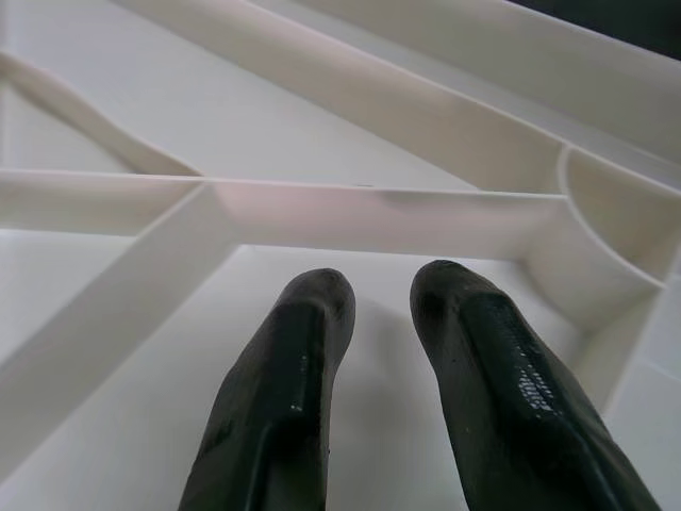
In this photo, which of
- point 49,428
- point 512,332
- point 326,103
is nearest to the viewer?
point 512,332

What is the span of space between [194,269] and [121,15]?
6.34 inches

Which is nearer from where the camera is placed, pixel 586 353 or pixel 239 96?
pixel 586 353

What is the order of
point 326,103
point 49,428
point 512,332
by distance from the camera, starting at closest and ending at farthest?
1. point 512,332
2. point 49,428
3. point 326,103

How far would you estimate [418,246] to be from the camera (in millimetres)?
133

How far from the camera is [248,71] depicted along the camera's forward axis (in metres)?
0.194

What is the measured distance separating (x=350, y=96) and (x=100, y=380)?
132 mm

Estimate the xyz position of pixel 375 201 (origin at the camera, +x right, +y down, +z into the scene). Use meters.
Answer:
(0.010, -0.016, 0.124)

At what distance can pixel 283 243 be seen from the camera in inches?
5.34

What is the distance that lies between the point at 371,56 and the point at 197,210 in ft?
0.296

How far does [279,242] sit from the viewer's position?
13.6 centimetres

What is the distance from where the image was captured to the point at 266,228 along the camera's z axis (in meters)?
0.131

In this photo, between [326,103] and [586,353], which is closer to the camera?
[586,353]

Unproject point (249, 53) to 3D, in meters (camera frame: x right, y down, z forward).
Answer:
(-0.040, -0.089, 0.187)

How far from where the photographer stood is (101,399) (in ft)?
0.352

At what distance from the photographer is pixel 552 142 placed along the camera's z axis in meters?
0.126

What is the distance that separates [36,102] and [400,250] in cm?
15.6

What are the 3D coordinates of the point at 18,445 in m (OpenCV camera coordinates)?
(-0.074, 0.044, 0.098)

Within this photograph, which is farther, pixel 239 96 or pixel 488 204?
pixel 239 96

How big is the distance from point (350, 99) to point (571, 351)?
0.121 metres

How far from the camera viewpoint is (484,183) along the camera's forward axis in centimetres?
14.6

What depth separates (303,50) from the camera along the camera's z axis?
173 mm
